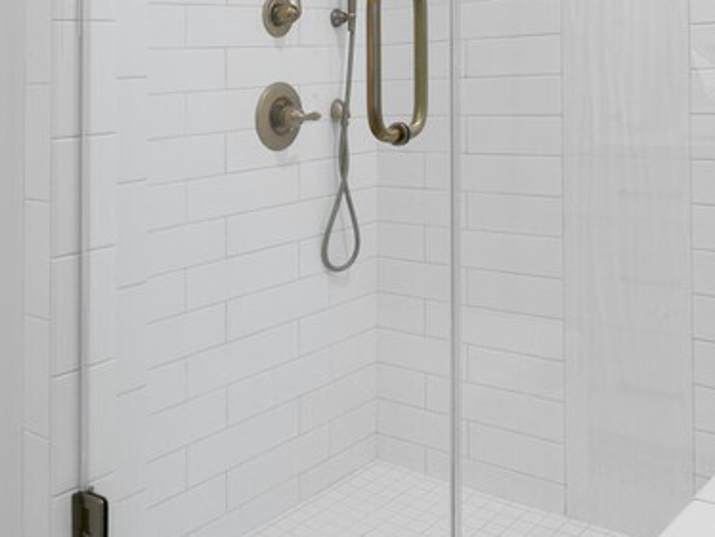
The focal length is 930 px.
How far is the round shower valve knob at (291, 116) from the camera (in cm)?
170.4
